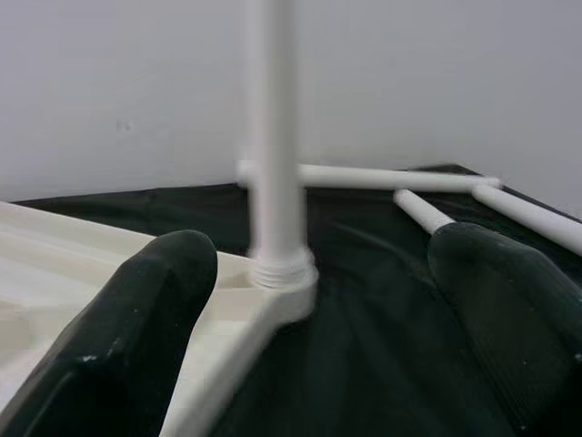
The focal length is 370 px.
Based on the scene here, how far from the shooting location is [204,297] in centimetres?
8.8

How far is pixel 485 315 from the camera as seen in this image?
0.078m

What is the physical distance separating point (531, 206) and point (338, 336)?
314 mm

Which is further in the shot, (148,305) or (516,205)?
(516,205)

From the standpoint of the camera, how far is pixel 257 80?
24.1cm

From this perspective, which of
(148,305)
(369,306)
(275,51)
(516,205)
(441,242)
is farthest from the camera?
(516,205)

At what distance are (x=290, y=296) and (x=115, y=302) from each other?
0.243m

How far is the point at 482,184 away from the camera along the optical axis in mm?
531

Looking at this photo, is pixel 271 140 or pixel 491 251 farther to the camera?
pixel 271 140

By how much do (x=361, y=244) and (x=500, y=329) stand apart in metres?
0.341

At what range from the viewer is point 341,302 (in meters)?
0.331

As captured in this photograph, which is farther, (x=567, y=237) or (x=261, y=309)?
(x=567, y=237)

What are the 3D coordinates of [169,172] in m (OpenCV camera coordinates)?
(-0.182, -0.065, 0.530)

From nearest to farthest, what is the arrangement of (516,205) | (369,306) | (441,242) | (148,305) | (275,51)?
(148,305)
(441,242)
(275,51)
(369,306)
(516,205)

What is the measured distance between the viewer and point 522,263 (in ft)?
0.226

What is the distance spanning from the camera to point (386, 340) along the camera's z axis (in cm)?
29.5

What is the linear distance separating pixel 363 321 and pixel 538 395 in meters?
0.254

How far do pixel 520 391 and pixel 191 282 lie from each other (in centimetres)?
6.8

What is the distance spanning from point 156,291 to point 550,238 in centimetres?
47.2

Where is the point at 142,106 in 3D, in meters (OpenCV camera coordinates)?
(-0.201, -0.145, 0.480)

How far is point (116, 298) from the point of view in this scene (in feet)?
0.206

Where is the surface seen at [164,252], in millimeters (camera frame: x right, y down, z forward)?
(-28, 7, 78)

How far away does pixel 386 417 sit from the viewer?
23.5cm
